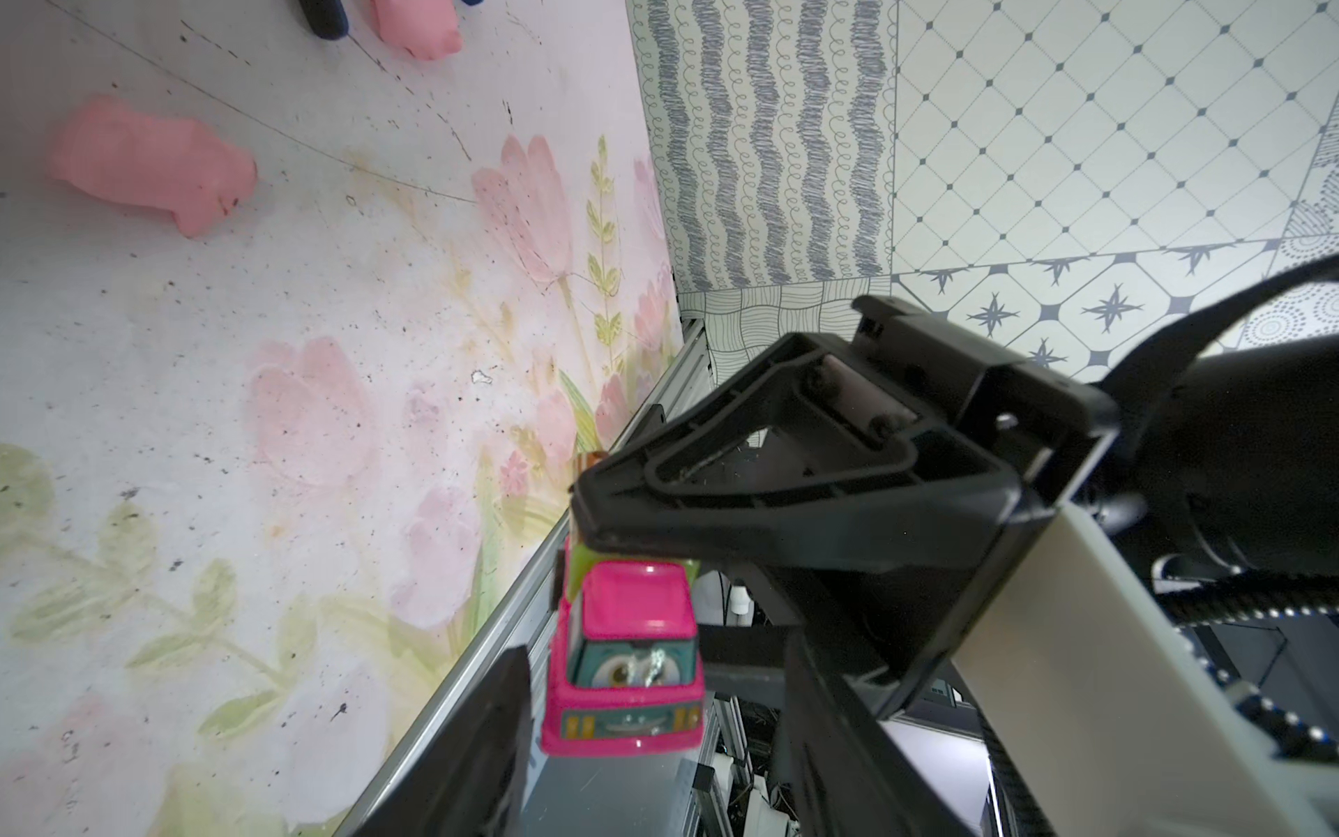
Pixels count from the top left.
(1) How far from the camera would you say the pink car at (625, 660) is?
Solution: 81 millimeters
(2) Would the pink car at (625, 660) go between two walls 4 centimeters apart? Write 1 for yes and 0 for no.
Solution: 1
